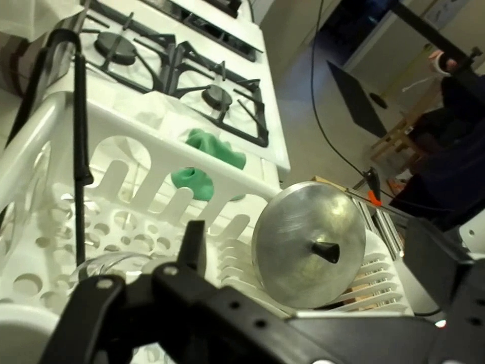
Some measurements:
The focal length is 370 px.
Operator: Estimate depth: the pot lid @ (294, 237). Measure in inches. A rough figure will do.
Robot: 18 inches.
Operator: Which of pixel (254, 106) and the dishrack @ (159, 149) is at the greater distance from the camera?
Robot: Pixel (254, 106).
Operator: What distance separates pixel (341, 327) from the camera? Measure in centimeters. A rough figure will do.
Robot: 9 centimeters.
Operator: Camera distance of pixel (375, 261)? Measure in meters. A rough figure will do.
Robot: 0.50 meters.
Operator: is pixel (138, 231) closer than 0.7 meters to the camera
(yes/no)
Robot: Yes.
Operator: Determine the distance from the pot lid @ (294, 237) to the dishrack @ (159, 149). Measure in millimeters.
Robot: 193 millimeters.
